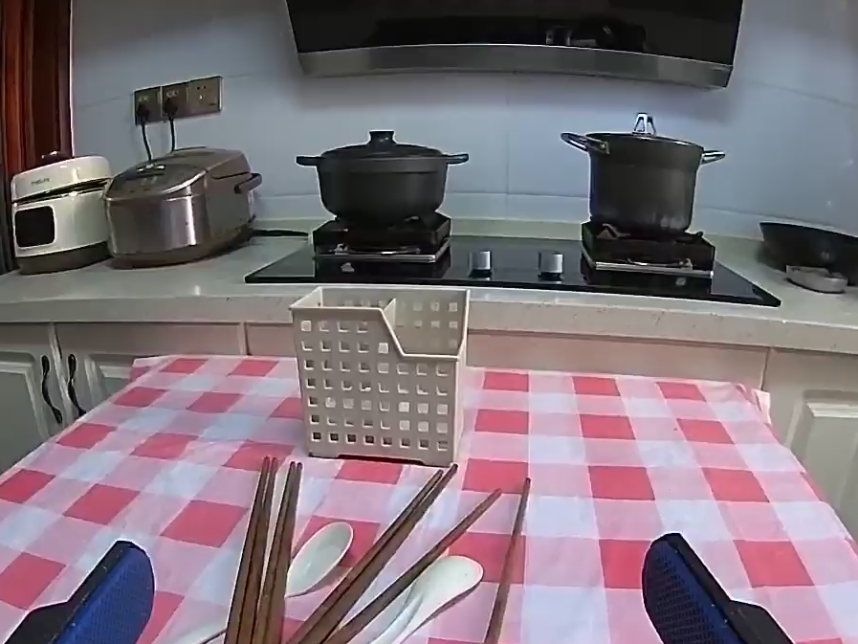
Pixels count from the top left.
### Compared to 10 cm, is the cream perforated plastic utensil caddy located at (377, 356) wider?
Yes.

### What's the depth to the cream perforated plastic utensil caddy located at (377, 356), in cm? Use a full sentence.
The cream perforated plastic utensil caddy located at (377, 356) is at a depth of 50.5 cm.

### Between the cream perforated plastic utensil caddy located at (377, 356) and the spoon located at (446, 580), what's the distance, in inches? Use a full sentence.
The Euclidean distance from the cream perforated plastic utensil caddy located at (377, 356) to the spoon located at (446, 580) measures 8.2 in.

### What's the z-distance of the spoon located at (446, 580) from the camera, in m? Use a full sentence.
The camera is separated from the spoon located at (446, 580) by 0.374 m.

